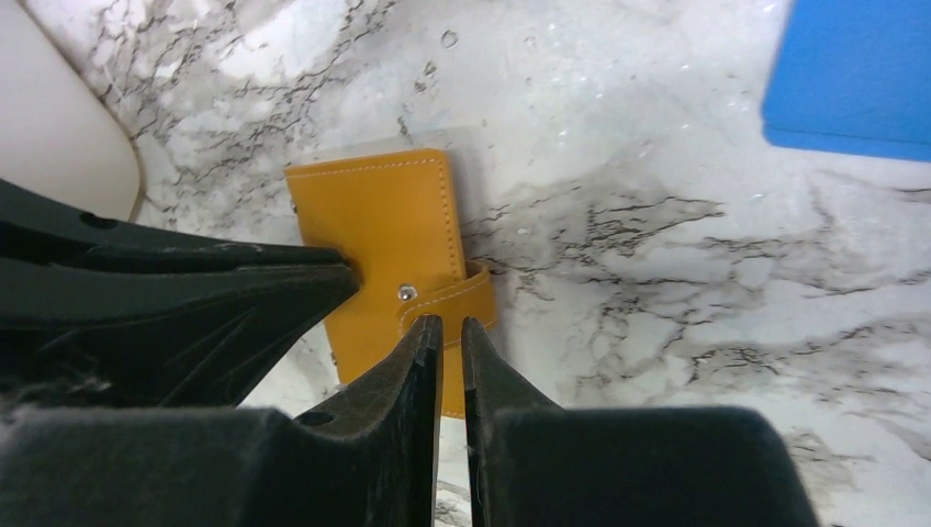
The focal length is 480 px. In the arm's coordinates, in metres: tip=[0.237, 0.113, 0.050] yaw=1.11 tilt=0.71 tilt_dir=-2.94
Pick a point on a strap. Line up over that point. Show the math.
Strap: pixel (466, 298)
Going straight down, the gripper lands at: (489, 296)
Offset right in the picture ≈ -0.005 m
Offset up in the picture ≈ 0.002 m
Picture right, in the arm's axes = (cos(yaw), sin(yaw)) = (cos(1.11), sin(1.11)) = (0.445, 0.896)
Picture up, in the arm's axes = (-sin(yaw), cos(yaw)) = (-0.896, 0.445)
Move = offset right * picture right + offset up * picture up = -0.005 * (0.445, 0.896) + 0.002 * (-0.896, 0.445) = (-0.004, -0.004) m
Target = tip + move = (0.237, 0.113) + (-0.004, -0.004) = (0.233, 0.109) m
Length of the move = sqrt((-0.004)^2 + (-0.004)^2) = 0.006 m
Lined up already (within 0.02 m)? 0.006 < 0.02, so yes
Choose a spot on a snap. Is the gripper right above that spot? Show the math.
Snap: pixel (407, 292)
Going straight down, the gripper lands at: (489, 296)
Offset right in the picture ≈ -0.031 m
Offset up in the picture ≈ -0.002 m
Picture right, in the arm's axes = (cos(yaw), sin(yaw)) = (cos(1.11), sin(1.11)) = (0.445, 0.896)
Picture up, in the arm's axes = (-sin(yaw), cos(yaw)) = (-0.896, 0.445)
Move = offset right * picture right + offset up * picture up = -0.031 * (0.445, 0.896) + (-0.002) * (-0.896, 0.445) = (-0.012, -0.029) m
Target = tip + move = (0.237, 0.113) + (-0.012, -0.029) = (0.225, 0.084) m
Length of the move = sqrt((-0.012)^2 + (-0.029)^2) = 0.031 m
Lined up (within 0.02 m)? 0.031 >= 0.02, so no
